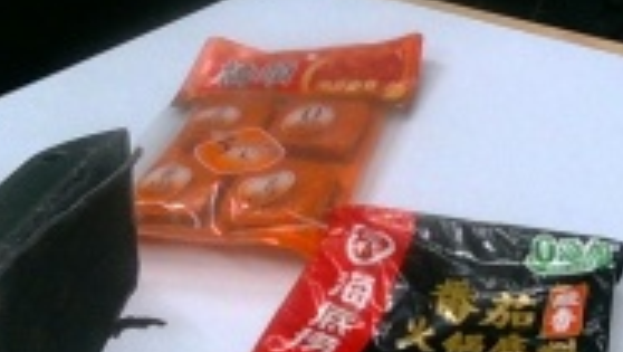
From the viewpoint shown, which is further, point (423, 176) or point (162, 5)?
point (162, 5)

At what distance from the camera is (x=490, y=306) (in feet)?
1.082

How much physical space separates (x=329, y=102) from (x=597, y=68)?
201 millimetres

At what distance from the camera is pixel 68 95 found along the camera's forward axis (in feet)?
2.034

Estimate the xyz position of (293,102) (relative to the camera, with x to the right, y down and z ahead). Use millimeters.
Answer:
(-12, -52, 513)

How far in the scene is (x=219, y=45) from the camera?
23.71 inches

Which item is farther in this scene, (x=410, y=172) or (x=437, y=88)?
(x=437, y=88)

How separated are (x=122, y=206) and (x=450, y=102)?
44.6cm

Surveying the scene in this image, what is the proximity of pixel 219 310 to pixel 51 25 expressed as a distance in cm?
108.4

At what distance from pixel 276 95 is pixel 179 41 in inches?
7.26

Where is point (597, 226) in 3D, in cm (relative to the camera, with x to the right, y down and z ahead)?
(15.5, 2.7, 38.8)

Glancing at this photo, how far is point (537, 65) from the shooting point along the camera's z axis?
543 millimetres

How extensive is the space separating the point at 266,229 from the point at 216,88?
20.2cm

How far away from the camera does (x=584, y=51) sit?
0.550 metres

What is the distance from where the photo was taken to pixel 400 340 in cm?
32.0

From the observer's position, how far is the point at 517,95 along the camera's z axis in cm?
51.1

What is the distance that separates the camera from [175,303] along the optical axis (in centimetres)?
39.0

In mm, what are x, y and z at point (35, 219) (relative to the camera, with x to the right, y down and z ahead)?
(-28, 4, 74)

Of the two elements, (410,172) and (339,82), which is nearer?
(410,172)

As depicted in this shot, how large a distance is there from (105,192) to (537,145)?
406 millimetres

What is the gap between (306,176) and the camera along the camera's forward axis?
43.1 centimetres

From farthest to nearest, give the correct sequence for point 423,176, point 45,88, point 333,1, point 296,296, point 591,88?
1. point 333,1
2. point 45,88
3. point 591,88
4. point 423,176
5. point 296,296

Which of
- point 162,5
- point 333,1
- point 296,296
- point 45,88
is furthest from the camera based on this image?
point 162,5
